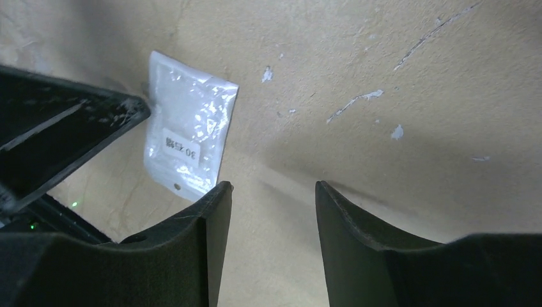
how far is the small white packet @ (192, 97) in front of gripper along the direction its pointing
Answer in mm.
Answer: 53 millimetres
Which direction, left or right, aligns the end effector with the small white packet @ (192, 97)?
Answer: left
